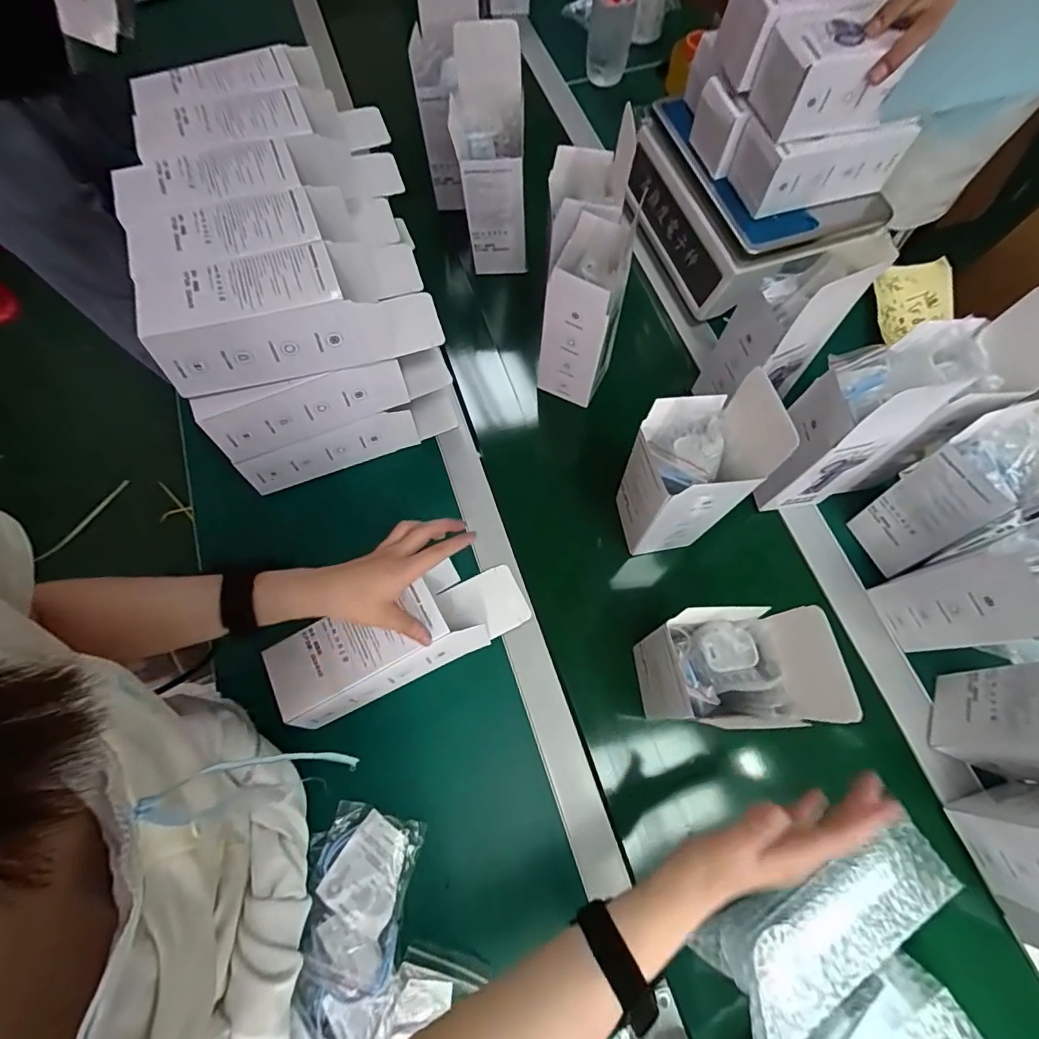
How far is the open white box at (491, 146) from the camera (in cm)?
61.0
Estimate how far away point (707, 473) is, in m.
0.43
